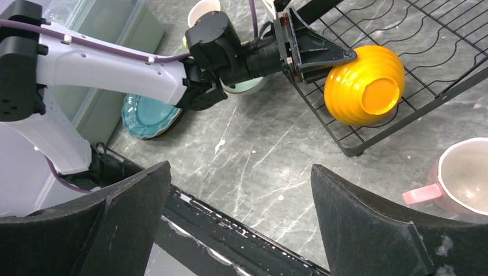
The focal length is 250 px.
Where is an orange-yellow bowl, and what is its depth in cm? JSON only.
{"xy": [365, 81], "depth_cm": 34.1}
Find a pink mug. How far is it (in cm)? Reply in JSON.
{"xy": [456, 187], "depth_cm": 34.6}
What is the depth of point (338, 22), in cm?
51.1
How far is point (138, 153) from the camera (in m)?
0.637
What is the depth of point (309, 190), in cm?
43.4
